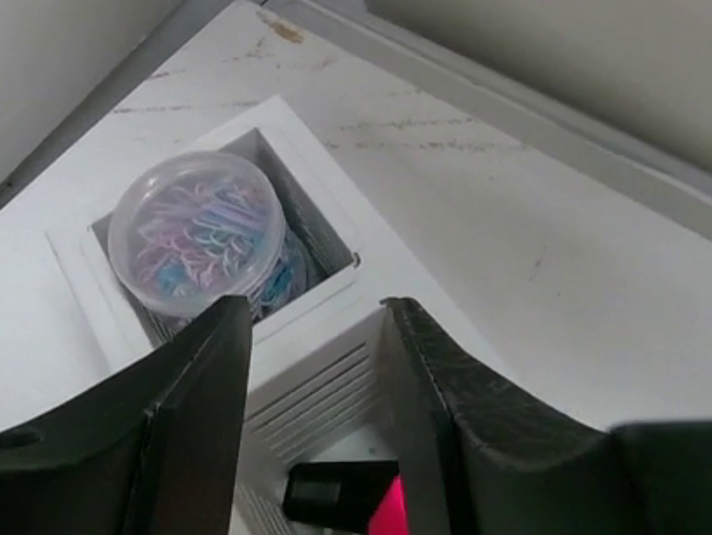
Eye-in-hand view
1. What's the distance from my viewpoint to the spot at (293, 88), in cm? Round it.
45 cm
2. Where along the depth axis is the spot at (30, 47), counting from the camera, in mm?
473 mm
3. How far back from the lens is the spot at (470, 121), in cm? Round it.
42 cm
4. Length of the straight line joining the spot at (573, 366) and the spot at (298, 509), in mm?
151 mm
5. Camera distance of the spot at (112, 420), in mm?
80 mm
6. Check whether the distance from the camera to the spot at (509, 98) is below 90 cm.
yes
